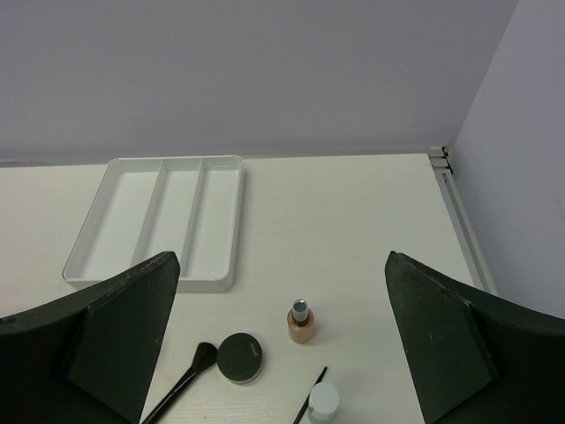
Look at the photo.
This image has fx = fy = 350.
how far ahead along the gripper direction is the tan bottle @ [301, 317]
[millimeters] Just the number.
104

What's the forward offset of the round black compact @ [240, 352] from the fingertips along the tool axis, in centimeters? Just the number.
8.1

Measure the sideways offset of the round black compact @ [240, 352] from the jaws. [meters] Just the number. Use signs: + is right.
-0.053

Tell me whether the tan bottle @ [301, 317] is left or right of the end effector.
right

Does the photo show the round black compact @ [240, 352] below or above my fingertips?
below

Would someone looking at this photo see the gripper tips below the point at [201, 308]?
no

